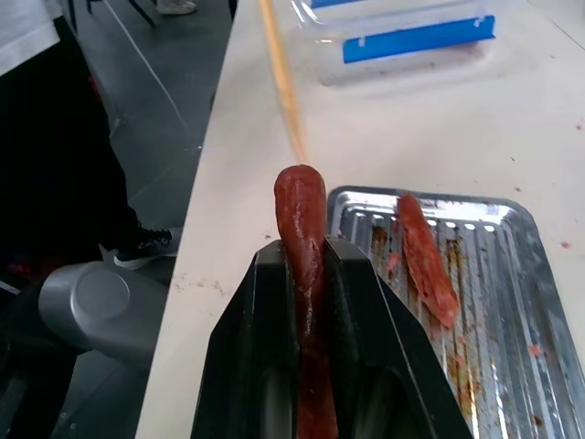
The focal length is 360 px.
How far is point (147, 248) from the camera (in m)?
1.102
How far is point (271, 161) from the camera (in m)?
0.318
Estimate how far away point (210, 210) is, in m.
0.284
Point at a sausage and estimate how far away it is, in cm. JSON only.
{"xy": [427, 272], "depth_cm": 21.6}
